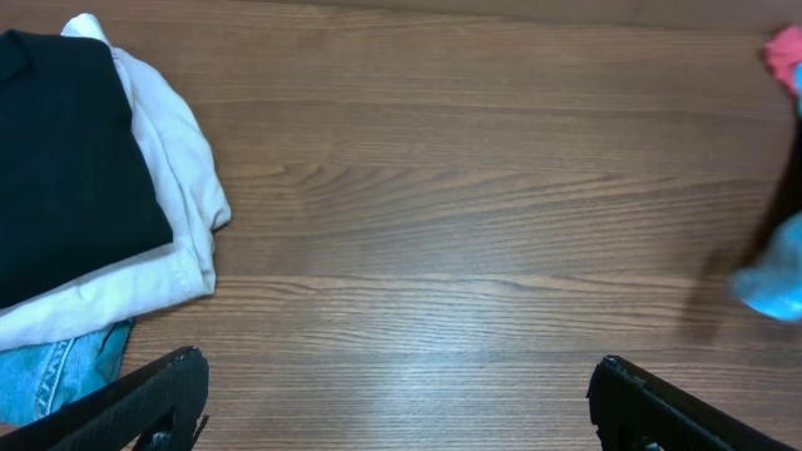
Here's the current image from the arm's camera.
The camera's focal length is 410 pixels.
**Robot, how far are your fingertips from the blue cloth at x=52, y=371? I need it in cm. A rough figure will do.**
The fingertips are 33 cm from the blue cloth at x=52, y=371.

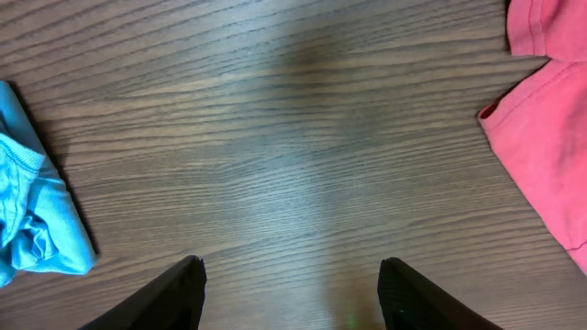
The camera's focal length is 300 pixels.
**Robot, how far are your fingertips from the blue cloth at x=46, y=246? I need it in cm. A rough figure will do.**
The fingertips are 29 cm from the blue cloth.

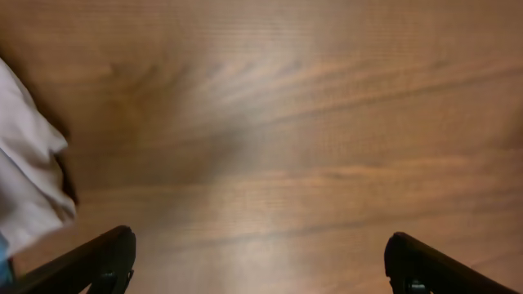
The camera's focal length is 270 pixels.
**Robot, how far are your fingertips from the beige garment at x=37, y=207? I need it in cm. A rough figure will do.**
The fingertips are 23 cm from the beige garment.

